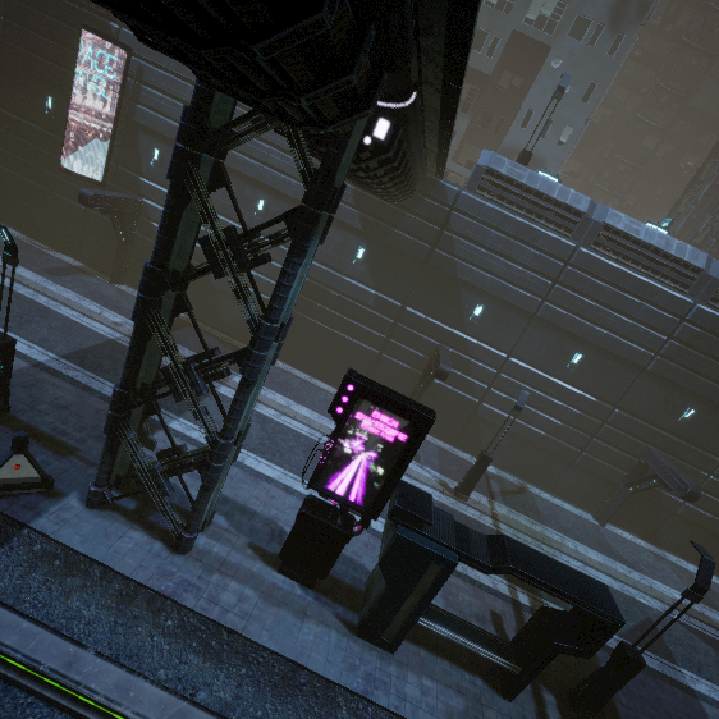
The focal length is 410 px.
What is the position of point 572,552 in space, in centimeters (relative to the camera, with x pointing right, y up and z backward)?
(966, -875, -1845)

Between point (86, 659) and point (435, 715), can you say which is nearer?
point (86, 659)

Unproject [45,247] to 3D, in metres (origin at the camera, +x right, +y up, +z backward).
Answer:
(-17.91, 6.36, -23.40)

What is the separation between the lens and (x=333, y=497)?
10.2 metres

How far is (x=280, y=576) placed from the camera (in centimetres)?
1105

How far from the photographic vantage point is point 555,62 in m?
28.9

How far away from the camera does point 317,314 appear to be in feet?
72.3

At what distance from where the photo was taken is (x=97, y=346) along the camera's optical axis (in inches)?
669

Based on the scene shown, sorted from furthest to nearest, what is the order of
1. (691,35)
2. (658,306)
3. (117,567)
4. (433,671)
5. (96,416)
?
(691,35), (658,306), (96,416), (433,671), (117,567)

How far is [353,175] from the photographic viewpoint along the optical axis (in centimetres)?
1158

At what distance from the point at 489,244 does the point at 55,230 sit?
2390 cm

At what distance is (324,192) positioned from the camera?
7.34m

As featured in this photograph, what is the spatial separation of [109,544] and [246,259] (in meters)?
7.72

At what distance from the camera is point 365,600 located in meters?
11.1

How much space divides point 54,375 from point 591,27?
1481 inches

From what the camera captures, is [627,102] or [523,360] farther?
[627,102]

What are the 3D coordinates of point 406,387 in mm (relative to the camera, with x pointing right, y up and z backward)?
(2578, -1539, -22595)

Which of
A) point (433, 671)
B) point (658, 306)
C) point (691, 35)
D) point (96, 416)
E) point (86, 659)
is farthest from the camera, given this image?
point (691, 35)

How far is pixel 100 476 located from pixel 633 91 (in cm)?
6468

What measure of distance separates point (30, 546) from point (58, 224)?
2064cm

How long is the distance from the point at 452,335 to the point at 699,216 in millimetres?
31752

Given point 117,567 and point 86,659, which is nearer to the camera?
point 86,659

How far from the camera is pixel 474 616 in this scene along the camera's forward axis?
12701 mm
